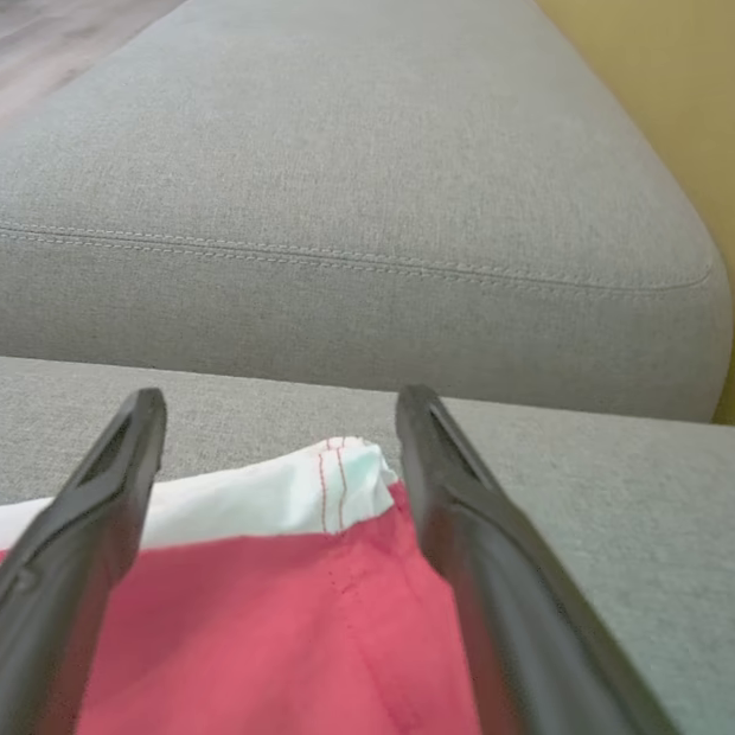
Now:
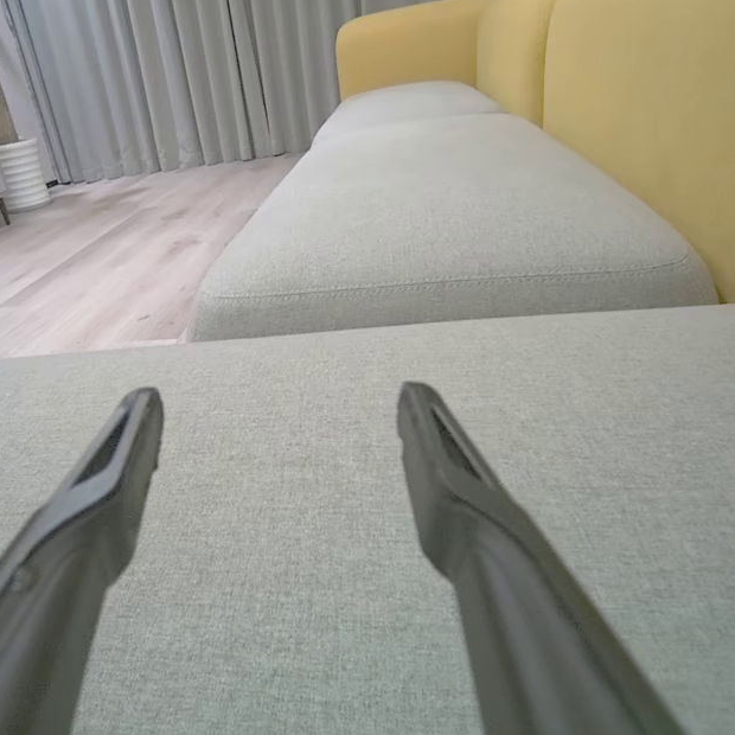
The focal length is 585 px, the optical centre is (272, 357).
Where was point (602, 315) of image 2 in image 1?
[564, 472]
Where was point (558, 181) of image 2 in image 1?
[540, 90]
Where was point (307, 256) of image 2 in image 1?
[113, 167]
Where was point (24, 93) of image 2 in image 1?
out of view
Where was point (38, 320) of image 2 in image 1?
out of view
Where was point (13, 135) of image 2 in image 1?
out of view
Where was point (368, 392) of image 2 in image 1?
out of view
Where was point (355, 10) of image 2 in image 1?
out of view
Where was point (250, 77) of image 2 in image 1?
out of view
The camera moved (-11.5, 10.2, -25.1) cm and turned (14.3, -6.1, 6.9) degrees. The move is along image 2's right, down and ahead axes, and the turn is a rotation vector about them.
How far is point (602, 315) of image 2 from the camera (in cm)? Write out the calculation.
Same point in image 1: (564, 472)
Lens distortion: small
With the camera's turn undone = (564, 472) rotated by (-14.3, 6.1, -6.9) degrees = (698, 601)
Parallax in y = 601 - 315 = 286 px
Pixels from centre = 601 - 357 = 244 px
Depth = (focal length * move down - pixels from centre * move ahead) / parallax = (585 * 10.2 - 244 * (-25.1)) / 286 = (5967 - (-6124.4)) / 286 = 12091.4 / 286 = 42.3 cm
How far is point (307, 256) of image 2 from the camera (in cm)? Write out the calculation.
Same point in image 1: (113, 167)
Lens distortion: small
With the camera's turn undone = (113, 167) rotated by (-14.3, 6.1, -6.9) degrees = (172, 337)
Parallax in x = 172 - 307 = -135 px
Pixels from centre = 172 - 272 = -100 px
Depth = (focal length * move right - pixels from centre * move ahead) / parallax = (585 * (-11.5) - (-100) * (-25.1)) / (-135) = (-6727.5 - 2510) / (-135) = -9237.5 / (-135) = 68.4 cm
